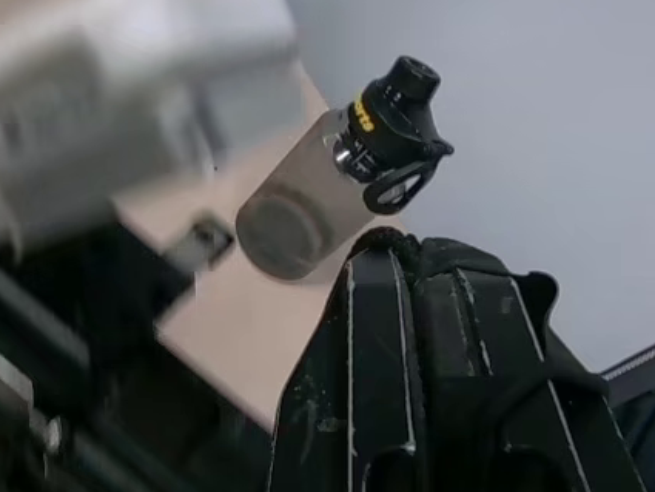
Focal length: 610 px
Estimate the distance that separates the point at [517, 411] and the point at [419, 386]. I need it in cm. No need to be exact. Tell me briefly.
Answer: That's roughly 1cm.
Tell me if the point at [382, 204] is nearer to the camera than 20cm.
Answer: Nope
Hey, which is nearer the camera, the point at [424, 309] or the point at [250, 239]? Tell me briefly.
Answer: It's the point at [424, 309].
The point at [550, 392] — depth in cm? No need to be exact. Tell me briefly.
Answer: Close to 6cm.
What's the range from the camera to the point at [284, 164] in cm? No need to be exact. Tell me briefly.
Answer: Maybe 47cm.
